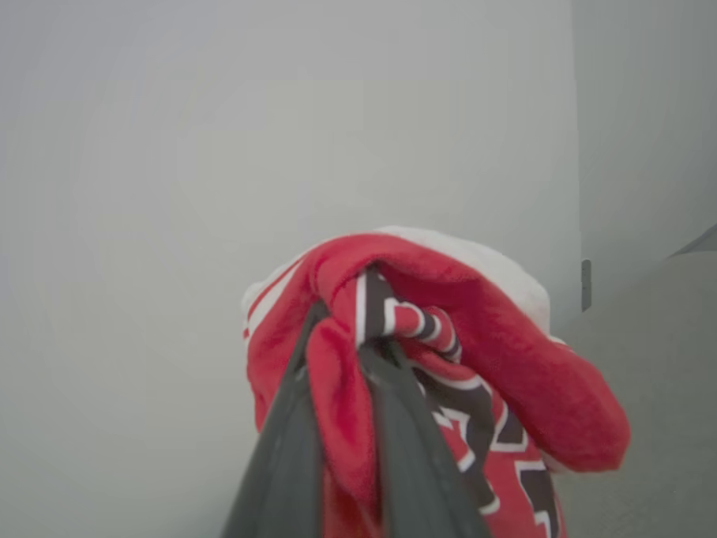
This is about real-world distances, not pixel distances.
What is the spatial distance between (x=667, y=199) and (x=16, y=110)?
111.6 centimetres

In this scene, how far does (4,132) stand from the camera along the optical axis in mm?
328

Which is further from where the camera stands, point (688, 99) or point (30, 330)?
point (688, 99)

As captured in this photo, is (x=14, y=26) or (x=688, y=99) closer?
(x=14, y=26)

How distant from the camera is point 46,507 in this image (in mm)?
466

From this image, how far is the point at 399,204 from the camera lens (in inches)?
21.41

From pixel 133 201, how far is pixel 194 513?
44.9 cm

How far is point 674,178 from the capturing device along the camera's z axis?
2.780 feet

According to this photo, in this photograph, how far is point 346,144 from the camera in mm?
481

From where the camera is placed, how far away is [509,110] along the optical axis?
57.4 centimetres

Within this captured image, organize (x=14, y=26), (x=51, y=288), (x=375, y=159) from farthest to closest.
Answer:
(x=375, y=159)
(x=51, y=288)
(x=14, y=26)

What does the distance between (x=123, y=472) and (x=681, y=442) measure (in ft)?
2.175

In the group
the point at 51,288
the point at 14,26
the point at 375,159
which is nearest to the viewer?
the point at 14,26

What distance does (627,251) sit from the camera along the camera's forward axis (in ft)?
2.716

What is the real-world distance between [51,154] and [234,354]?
0.299 metres

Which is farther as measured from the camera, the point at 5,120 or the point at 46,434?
the point at 46,434

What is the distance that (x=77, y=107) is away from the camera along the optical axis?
34.6cm

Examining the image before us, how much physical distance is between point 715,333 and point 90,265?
816mm

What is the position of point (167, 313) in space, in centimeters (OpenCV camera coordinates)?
(-22.5, 5.2, 45.4)

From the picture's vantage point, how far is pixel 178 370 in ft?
1.580

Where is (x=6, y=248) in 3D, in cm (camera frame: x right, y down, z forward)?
(-34.8, -2.0, 36.4)

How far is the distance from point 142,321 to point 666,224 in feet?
3.496

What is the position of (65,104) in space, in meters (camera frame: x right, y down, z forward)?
(-0.273, -0.153, 0.341)
